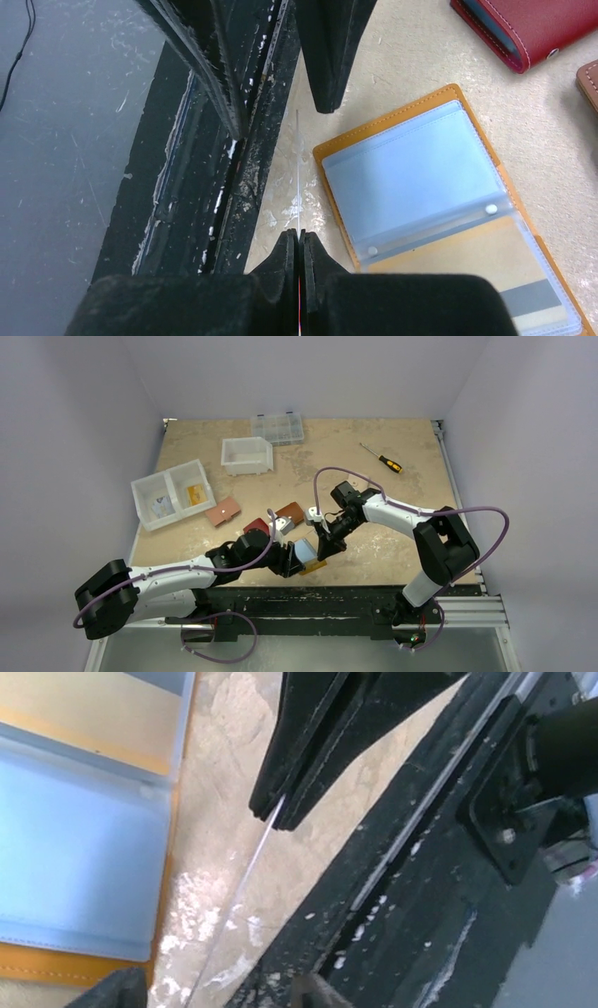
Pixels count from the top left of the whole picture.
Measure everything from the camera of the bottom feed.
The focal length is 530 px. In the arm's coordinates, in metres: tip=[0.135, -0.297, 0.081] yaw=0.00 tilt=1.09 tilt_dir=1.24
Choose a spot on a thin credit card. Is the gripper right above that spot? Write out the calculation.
Thin credit card: pixel (237, 892)
Spot straight below the gripper: (129, 979)
Gap right in the image ≈ 0.050 m
Gap up in the image ≈ 0.039 m
Image right, in the arm's axes = (cos(yaw), sin(yaw)) = (cos(0.00), sin(0.00)) = (1.000, 0.000)
Image up, in the arm's axes = (-sin(yaw), cos(yaw)) = (0.000, 1.000)
Move = gap right × image right + gap up × image up = 0.050 × (1.000, 0.000) + 0.039 × (0.000, 1.000) = (0.050, 0.039) m
Goal = tip + move = (0.135, -0.297) + (0.050, 0.039) = (0.185, -0.258) m
Length of the move = √(0.050² + 0.039²) = 0.063 m
Lined up (within 0.02 m)? 0.063 ≥ 0.02, so no
